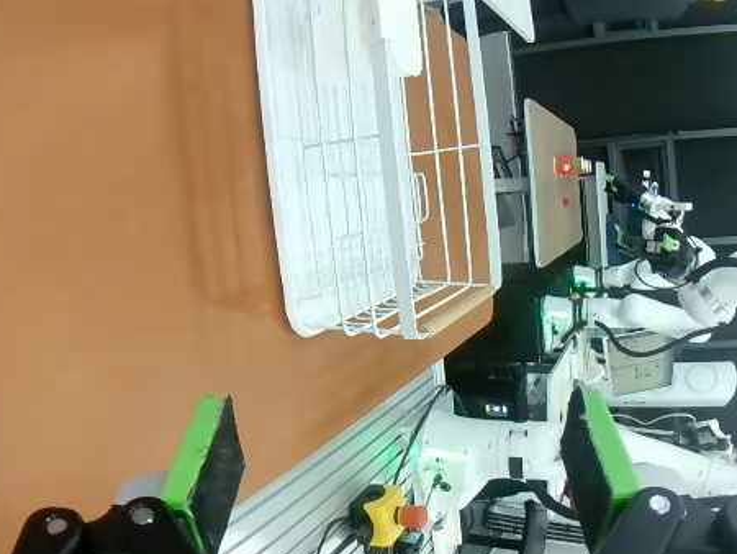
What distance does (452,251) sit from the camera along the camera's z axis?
1.02 m

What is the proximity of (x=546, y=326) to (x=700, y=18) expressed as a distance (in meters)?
3.47

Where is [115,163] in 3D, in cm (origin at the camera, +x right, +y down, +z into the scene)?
(-18.7, -8.2, 40.5)

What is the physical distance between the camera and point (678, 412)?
418.0cm

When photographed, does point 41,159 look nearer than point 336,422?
Yes

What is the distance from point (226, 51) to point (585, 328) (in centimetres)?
188.7

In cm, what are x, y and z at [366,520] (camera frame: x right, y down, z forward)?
(-0.6, 37.5, 86.4)

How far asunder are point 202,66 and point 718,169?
15.349 feet

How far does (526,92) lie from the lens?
4.86m

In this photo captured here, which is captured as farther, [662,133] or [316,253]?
[662,133]

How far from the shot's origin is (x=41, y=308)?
0.35m

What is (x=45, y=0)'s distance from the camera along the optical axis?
1.111 ft

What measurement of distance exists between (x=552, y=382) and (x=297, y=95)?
1.80 m

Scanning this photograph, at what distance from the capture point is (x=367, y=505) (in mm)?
854

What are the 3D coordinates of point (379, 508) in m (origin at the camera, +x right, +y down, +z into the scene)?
(0.014, 0.348, 0.846)

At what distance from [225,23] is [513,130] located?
14.021ft

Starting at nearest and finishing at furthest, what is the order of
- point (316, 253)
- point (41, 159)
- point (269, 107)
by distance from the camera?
1. point (41, 159)
2. point (269, 107)
3. point (316, 253)

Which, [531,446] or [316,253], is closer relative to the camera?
[316,253]

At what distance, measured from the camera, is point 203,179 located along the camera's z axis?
491 mm

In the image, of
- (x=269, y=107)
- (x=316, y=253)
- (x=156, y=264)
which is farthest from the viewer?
(x=316, y=253)

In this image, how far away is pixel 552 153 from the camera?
226.6 centimetres

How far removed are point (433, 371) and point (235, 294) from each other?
717mm

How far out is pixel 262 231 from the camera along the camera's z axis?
0.56m
